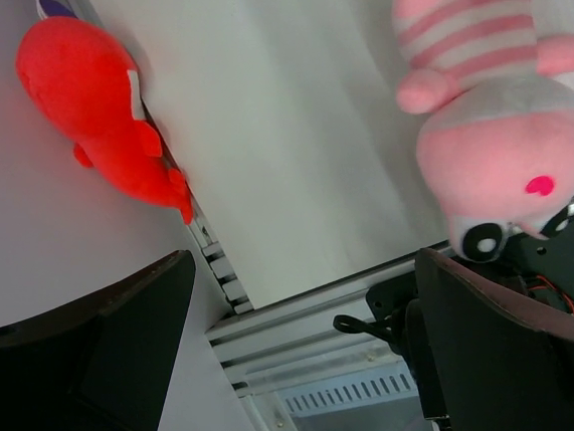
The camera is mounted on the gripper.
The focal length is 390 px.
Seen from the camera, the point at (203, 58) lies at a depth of 37.3 cm.
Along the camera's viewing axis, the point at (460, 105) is 22.5 cm out.
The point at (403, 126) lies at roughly 31.5 cm from the camera.
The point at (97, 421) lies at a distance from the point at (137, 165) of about 35.5 cm.
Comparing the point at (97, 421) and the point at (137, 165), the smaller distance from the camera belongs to the point at (97, 421).
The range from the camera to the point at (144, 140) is 39.9 cm.
